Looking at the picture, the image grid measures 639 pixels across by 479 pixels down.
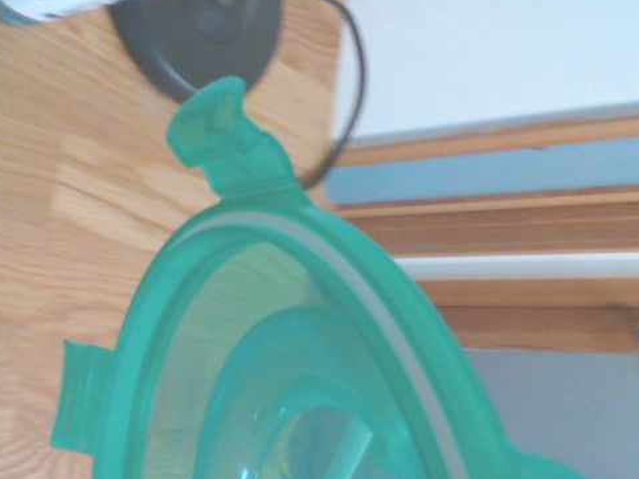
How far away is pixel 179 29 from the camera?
1.488 ft

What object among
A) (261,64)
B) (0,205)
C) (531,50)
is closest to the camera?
(0,205)

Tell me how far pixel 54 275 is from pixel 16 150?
0.213 ft

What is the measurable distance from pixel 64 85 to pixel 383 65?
412mm

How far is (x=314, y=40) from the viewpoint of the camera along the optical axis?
1.942 feet

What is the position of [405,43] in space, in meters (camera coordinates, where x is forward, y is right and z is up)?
(0.724, 0.077, 0.176)

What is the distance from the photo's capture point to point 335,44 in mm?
616

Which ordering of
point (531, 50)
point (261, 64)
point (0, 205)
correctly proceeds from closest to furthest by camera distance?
point (0, 205)
point (261, 64)
point (531, 50)

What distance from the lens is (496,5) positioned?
0.660m

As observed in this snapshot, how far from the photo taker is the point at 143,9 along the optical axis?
43.1 centimetres

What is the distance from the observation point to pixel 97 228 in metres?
0.423

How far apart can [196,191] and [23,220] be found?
0.411ft

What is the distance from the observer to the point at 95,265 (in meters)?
0.422

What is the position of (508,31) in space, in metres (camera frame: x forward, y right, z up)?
(0.689, 0.160, 0.177)

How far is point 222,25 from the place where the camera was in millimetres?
482

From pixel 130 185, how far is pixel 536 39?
41.0cm

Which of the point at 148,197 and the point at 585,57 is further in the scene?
the point at 585,57

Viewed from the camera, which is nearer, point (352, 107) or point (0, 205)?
point (0, 205)

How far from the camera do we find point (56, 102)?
0.402 m

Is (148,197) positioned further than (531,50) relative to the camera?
No

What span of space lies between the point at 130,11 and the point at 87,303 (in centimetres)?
15.8

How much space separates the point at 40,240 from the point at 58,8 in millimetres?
115

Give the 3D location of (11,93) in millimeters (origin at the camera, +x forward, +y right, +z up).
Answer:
(381, -148, 70)
